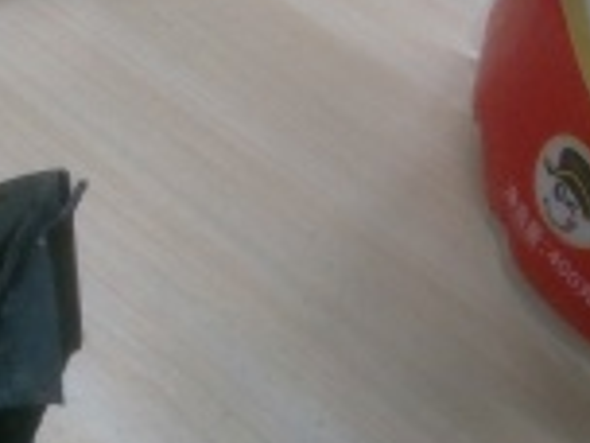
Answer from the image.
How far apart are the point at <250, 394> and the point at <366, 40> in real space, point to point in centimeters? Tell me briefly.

Somewhere around 11.6cm.

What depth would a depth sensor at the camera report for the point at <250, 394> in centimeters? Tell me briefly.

The camera is 16.9cm from the point at <250, 394>.

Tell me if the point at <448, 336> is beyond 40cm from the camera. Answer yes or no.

No

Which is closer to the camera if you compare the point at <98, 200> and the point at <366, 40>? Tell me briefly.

The point at <98, 200> is nearer.

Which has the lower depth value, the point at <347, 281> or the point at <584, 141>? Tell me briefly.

Going with the point at <584, 141>.

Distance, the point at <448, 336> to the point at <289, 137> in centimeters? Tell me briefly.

roughly 6.4cm

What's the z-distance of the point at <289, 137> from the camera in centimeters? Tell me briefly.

About 21.3cm from the camera.

